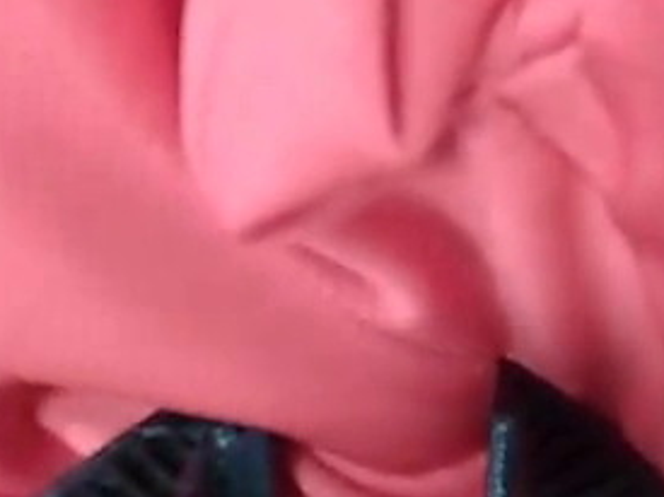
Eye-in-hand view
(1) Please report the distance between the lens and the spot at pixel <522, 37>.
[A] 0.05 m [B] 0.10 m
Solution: [B]
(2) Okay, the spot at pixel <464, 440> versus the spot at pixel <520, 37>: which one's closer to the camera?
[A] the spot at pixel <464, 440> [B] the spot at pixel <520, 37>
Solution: [B]
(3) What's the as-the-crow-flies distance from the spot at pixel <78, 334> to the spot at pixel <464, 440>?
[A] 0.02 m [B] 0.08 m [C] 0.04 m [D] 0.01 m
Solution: [C]
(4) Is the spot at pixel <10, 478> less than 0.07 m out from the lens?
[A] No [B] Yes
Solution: [A]
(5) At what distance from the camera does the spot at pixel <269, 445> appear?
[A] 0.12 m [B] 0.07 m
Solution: [A]
